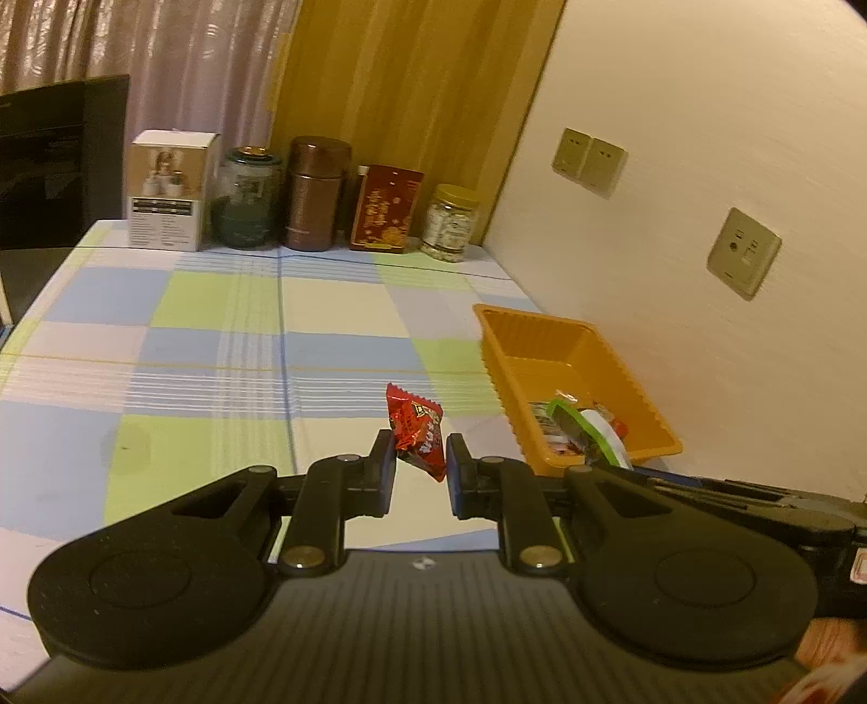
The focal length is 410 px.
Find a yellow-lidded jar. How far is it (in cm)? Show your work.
Location: (453, 225)
Edge pixels: (441, 260), (457, 186)
Size in pixels = √((457 - 441)² + (260 - 186)²) = 76 px
Real size ≈ 15.1 cm
Depth = focal length · real size / size in pixels = 410 · 15.1 / 76 = 81.5 cm
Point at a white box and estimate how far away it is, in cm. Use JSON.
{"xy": [168, 195], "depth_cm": 51.3}
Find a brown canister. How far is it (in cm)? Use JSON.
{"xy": [317, 195], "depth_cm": 63.9}
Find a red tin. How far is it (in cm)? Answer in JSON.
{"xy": [385, 203], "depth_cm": 69.2}
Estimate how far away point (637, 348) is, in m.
0.537
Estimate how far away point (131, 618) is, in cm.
3.6
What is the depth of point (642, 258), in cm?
52.6
